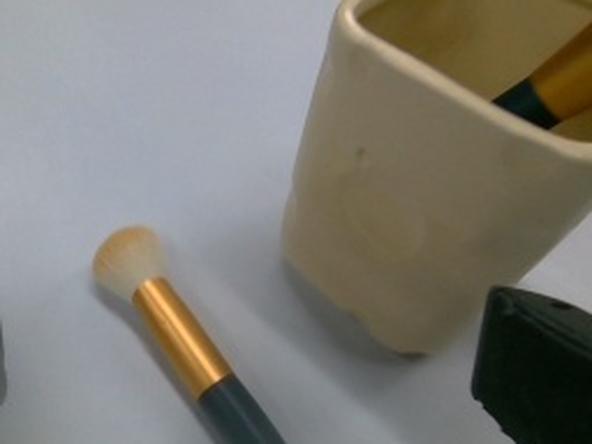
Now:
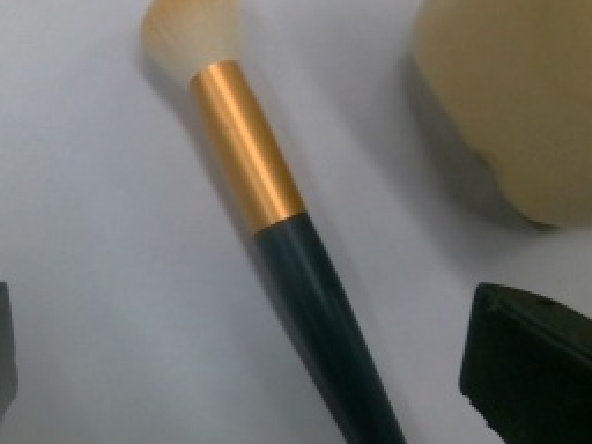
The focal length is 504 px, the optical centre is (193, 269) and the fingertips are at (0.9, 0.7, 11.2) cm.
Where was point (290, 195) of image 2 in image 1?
[218, 362]
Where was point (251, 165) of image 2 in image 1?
[185, 345]
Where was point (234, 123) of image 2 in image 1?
[168, 318]
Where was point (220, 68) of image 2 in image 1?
[153, 282]
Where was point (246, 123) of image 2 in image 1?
[177, 317]
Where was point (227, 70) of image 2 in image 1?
[158, 283]
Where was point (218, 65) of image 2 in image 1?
[151, 281]
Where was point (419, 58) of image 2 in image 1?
[289, 258]
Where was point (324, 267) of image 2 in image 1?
[254, 409]
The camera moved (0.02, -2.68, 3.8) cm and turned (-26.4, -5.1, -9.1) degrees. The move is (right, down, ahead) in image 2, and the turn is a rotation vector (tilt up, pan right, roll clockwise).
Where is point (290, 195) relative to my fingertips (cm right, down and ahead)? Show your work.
Same point in image 1: (218, 362)
Lens distortion: small
Corrected for the turn = (218, 362) rotated by (26.4, 5.1, 9.1) degrees = (268, 132)
Disparity in y = 132 - 195 = -63 px
Pixels from centre = 132 - 269 = -137 px
Depth = (focal length * move down - pixels from centre * move ahead) / disparity = (504 * (-2.68) - (-137) * 3.8) / (-63) = (-1350.72 - (-520.6)) / (-63) = -830.12 / (-63) = 13.2 cm
Right of the camera = (x - centre x) * depth / focal length = (290 - 193) * 13.2 / 504 = 2.5 cm
Down from the camera = (y - centre y) * depth / focal length = (195 - 269) * 13.2 / 504 = -1.9 cm
Offset = (right, down, depth) - fingertips = (2.5, -1.9, 13.2) - (0.9, 0.7, 11.2) = (1.6, -2.6, 2.0) cm
Would closing now pinch that exact spot? no
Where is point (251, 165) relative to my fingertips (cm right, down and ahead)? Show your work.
Same point in image 1: (185, 345)
Lens distortion: small
Corrected for the turn = (185, 345) rotated by (26.4, 5.1, 9.1) degrees = (238, 109)
Disparity in y = 109 - 165 = -56 px
Pixels from centre = 109 - 269 = -160 px
Depth = (focal length * move down - pixels from centre * move ahead) / disparity = (504 * (-2.68) - (-160) * 3.8) / (-56) = (-1350.72 - (-608)) / (-56) = -742.72 / (-56) = 13.3 cm
Right of the camera = (x - centre x) * depth / focal length = (251 - 193) * 13.3 / 504 = 1.5 cm
Down from the camera = (y - centre y) * depth / focal length = (165 - 269) * 13.3 / 504 = -2.7 cm
Offset = (right, down, depth) - fingertips = (1.5, -2.7, 13.3) - (0.9, 0.7, 11.2) = (0.6, -3.4, 2.1) cm
Would closing now pinch that exact spot? no
